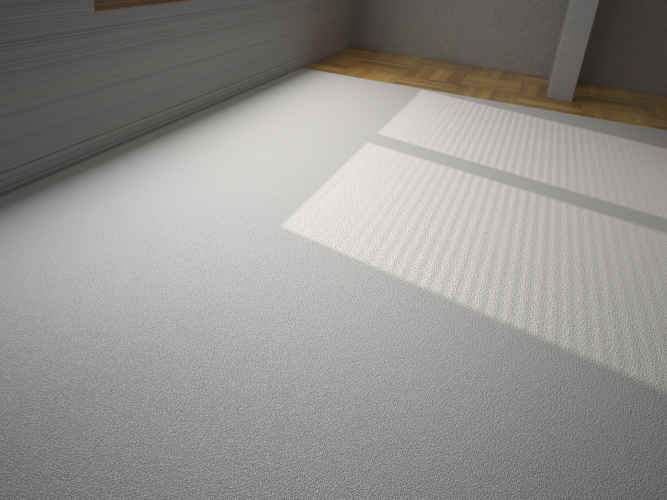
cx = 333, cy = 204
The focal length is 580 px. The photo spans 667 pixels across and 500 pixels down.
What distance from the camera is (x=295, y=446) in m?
1.33

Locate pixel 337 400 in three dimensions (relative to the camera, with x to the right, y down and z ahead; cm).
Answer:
(1, 50, 148)

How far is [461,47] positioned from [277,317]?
15.5 feet

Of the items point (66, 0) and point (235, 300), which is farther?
point (66, 0)

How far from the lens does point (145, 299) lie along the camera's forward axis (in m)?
1.79

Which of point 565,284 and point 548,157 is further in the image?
point 548,157

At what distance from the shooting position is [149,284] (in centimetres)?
186

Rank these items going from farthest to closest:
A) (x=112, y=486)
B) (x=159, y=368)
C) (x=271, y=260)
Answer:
(x=271, y=260), (x=159, y=368), (x=112, y=486)

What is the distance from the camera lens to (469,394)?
5.05 ft

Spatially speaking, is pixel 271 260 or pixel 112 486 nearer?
pixel 112 486

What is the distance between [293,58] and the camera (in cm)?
480

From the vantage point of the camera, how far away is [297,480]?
1.25 metres

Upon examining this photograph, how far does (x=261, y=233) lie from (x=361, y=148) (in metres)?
1.17

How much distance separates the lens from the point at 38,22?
2301 millimetres

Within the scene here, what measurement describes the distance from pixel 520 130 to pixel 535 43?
6.98 ft

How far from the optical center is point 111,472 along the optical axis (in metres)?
1.23

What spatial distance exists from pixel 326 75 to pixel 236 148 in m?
1.97

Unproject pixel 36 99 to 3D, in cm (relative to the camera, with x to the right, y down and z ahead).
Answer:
(-123, -43, 238)

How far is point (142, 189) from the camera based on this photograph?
2.51 meters

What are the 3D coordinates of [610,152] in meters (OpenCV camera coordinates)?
(1.73, -0.32, 3.60)

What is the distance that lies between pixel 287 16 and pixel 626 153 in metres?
2.64

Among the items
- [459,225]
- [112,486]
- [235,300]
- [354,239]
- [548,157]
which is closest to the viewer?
[112,486]

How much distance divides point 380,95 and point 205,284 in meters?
2.83
